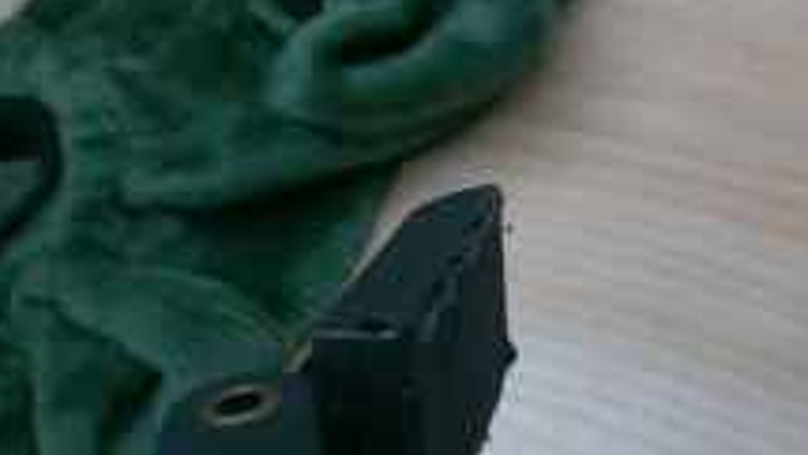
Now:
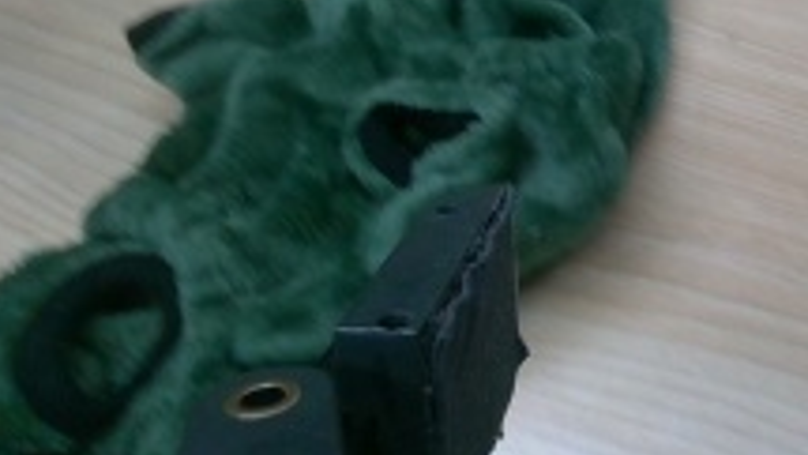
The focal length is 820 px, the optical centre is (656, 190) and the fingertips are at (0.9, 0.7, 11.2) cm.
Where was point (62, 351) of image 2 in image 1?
out of view
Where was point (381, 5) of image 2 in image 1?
out of view
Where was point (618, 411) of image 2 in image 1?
[543, 257]
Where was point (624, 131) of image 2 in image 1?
out of view
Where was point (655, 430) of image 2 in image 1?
[583, 273]
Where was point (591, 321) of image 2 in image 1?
[514, 172]
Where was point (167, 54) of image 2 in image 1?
out of view
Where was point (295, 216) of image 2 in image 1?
[193, 61]
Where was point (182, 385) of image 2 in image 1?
[62, 227]
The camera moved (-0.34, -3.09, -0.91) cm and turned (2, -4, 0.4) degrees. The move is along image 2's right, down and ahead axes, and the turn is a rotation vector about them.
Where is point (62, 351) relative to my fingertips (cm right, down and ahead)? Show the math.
Match in image 1: out of view, so can't triangulate
Depth ≈ 19.6 cm
Right of the camera ≈ -14.4 cm
Down from the camera ≈ 3.9 cm
Offset = (right, down, depth) − fingertips = (-14.4, 3.9, 19.6) − (0.9, 0.7, 11.2) = (-15.3, 3.2, 8.4) cm
Between the fingers? no
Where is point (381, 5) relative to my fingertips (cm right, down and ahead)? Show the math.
Match in image 1: out of view, so can't triangulate
Depth ≈ 28.0 cm
Right of the camera = (x − centre x) × depth / focal length = (381 − 656) × 28.0 / 820 = -9.4 cm
Down from the camera = (y − centre y) × depth / focal length = (5 − 190) × 28.0 / 820 = -6.3 cm
Offset = (right, down, depth) − fingertips = (-9.4, -6.3, 28.0) − (0.9, 0.7, 11.2) = (-10.3, -7.0, 16.8) cm
Between the fingers? no
